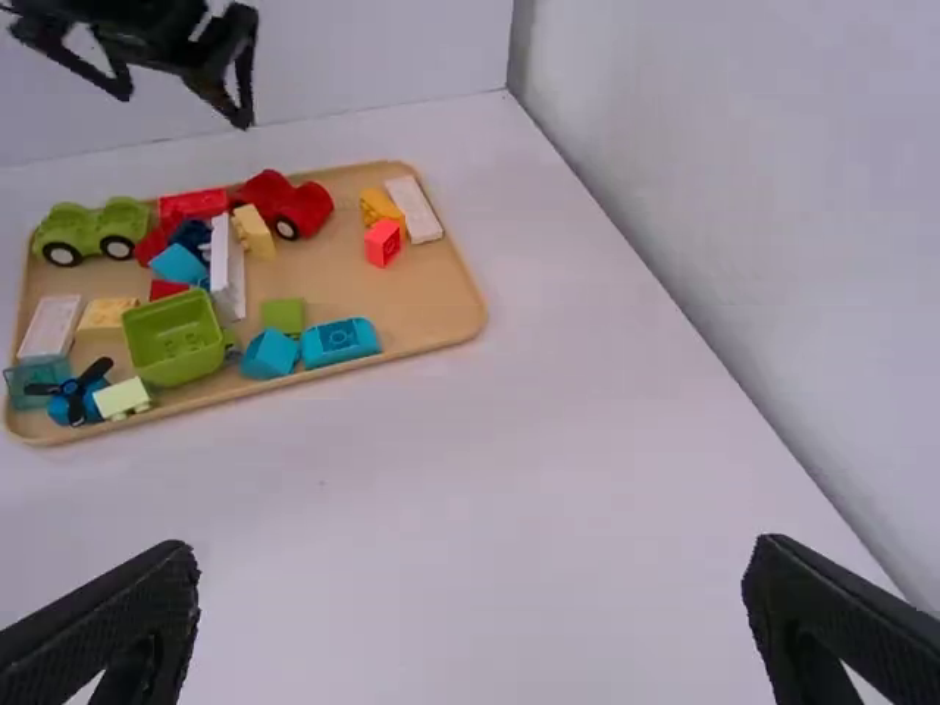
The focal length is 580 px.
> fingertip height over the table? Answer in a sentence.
The fingertips are 29.0 cm off the table.
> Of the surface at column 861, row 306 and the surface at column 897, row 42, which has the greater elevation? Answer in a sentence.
Of the surface at column 861, row 306 and the surface at column 897, row 42, the surface at column 897, row 42 is higher.
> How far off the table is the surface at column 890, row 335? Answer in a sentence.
Measured up from the table, the surface at column 890, row 335 is at 11.2 cm.
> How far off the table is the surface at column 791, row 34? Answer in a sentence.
Relative to the table, the height of the surface at column 791, row 34 is 22.4 cm.
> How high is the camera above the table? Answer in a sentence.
The camera is 38.6 cm above the table.
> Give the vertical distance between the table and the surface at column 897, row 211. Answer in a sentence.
Relative to the table, the height of the surface at column 897, row 211 is 17.7 cm.
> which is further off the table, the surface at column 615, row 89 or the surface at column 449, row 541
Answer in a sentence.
Of the surface at column 615, row 89 and the surface at column 449, row 541, the surface at column 615, row 89 is higher.
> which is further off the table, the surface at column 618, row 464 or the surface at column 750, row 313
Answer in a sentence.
Of the surface at column 618, row 464 and the surface at column 750, row 313, the surface at column 750, row 313 is higher.
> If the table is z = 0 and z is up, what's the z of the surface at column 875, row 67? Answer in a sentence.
Relative to the table, the height of the surface at column 875, row 67 is 23.3 cm.
